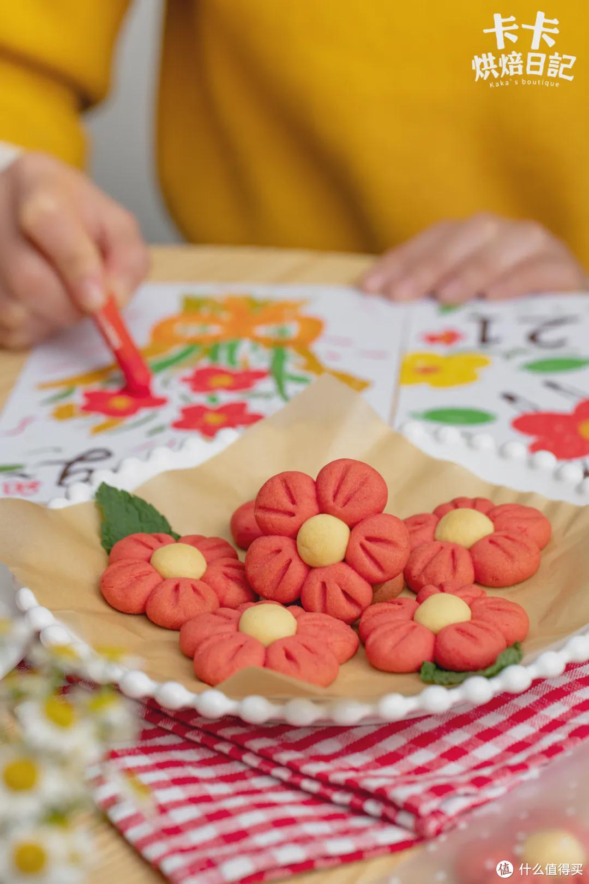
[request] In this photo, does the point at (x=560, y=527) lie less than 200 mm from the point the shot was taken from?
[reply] no
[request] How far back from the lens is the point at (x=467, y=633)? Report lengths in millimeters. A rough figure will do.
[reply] Its depth is about 457 mm.
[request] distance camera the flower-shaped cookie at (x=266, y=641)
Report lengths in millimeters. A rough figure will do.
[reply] 460 mm, roughly.
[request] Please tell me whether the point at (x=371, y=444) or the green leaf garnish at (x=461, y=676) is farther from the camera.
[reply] The point at (x=371, y=444) is further.
